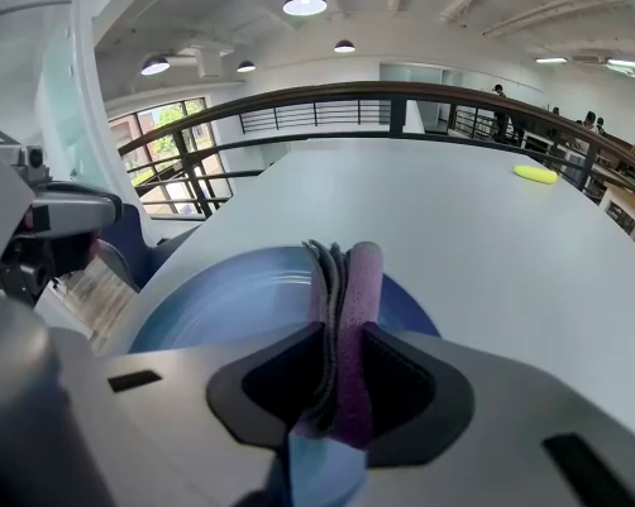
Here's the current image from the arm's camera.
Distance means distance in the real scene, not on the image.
Please determine how far apart the point at 507,243 and the point at 493,128 are. The distance is about 16 feet.
Please determine how far apart the point at 423,79 and the folded purple cloth at 353,283 are. The distance is about 25 feet.
Please determine how far apart the point at 252,262 and the point at 378,76 are. The distance is about 23 feet.
